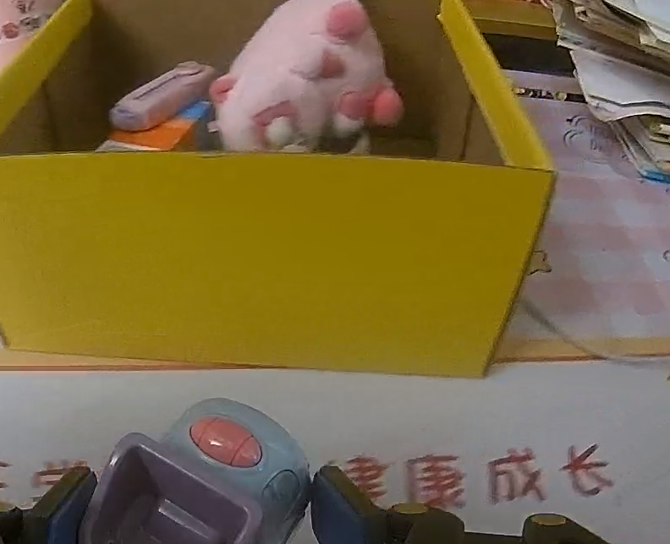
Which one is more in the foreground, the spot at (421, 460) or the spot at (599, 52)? spot at (421, 460)
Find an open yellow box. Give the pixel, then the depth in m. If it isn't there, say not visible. (249, 251), 0.246 m
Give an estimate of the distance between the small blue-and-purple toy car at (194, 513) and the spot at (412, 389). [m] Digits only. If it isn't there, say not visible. 0.191
